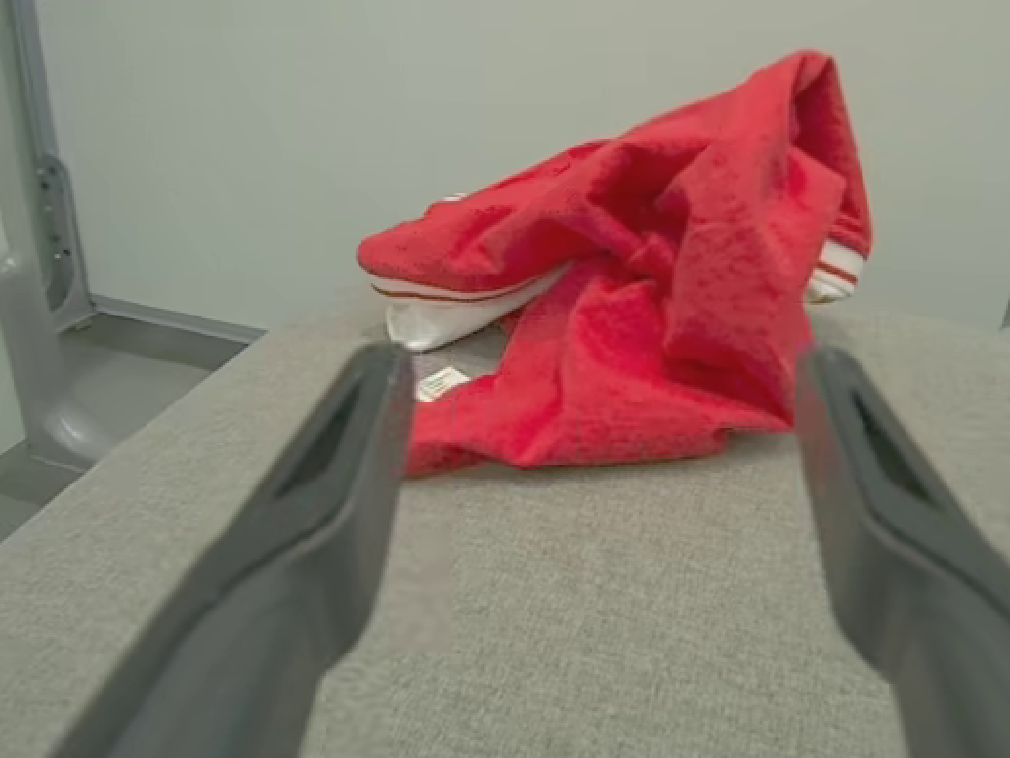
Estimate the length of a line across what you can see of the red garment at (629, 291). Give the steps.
True span ~ 12.6 cm
Edges: (581, 145), (685, 457)
Span in pixels = sqrt((685 - 581)**2 + (457 - 145)**2) = 329 px
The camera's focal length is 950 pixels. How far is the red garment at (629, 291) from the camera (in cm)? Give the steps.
Distance from the camera = focal length * true span / span in pixels = 950 * 12.6 / 329 = 36.4 cm
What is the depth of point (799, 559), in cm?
31.6
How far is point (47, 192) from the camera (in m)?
1.029
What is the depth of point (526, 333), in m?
0.406
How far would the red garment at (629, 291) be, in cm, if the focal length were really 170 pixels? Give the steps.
Distance from the camera = focal length * true span / span in pixels = 170 * 12.6 / 329 = 6.5 cm
